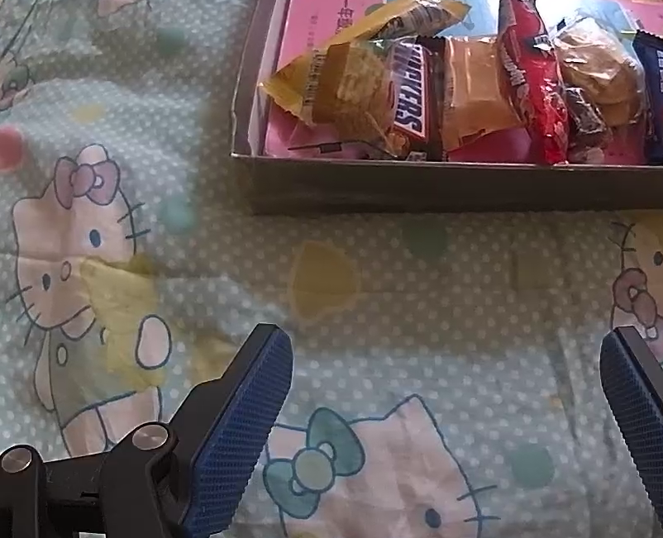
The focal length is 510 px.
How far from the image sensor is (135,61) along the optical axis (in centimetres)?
26.8

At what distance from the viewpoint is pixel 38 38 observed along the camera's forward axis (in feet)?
0.878

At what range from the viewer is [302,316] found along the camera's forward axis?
0.196 m

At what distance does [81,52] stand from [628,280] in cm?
32.5

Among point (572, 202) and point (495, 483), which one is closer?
point (495, 483)

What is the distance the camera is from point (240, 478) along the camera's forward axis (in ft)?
0.301

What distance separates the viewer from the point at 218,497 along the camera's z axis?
3.23 inches

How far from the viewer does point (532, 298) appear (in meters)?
0.197

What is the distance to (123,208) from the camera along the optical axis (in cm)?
20.6

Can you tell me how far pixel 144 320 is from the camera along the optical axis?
0.628 ft

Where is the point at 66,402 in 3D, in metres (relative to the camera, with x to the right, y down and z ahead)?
(-0.108, 0.055, 0.181)

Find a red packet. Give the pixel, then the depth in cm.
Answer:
[528,62], 20.0 cm

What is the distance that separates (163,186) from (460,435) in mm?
156

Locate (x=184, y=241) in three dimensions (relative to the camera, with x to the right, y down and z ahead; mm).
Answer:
(-60, -10, 203)

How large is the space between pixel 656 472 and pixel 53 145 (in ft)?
0.865

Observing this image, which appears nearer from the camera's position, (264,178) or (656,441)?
(656,441)

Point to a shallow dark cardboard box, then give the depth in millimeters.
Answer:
(520, 188), 194 millimeters

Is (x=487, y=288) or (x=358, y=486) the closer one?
(x=358, y=486)

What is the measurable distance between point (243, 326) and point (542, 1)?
0.878ft

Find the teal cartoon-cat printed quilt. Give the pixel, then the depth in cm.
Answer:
(72, 227), 20.2 cm
